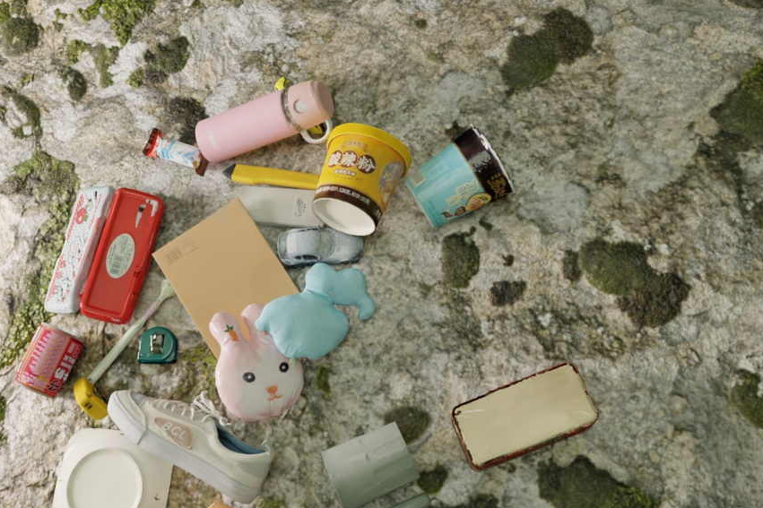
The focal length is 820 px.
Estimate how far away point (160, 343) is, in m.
1.149
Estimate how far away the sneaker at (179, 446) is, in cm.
108.6
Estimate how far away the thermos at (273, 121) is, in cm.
117.2
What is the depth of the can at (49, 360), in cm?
116.0
